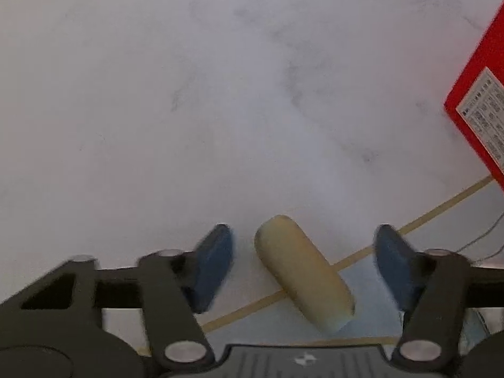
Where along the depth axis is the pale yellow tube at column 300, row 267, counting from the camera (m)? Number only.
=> 0.150
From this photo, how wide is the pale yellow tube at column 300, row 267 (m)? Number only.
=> 0.020
